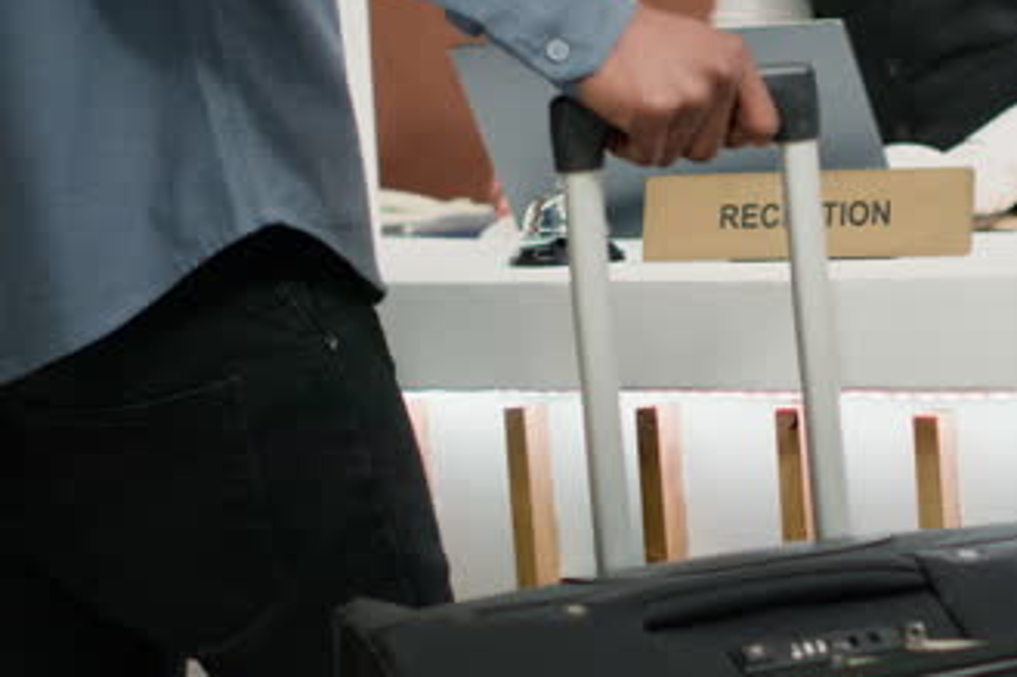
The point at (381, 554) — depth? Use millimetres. 1907 mm
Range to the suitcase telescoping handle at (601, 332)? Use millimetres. 1885 mm
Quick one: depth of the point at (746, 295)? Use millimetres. 2390 mm
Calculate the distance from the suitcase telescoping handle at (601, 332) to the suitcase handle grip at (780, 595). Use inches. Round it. 11 in
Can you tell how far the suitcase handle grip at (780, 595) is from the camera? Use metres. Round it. 1.71 m
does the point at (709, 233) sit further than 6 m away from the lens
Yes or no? No
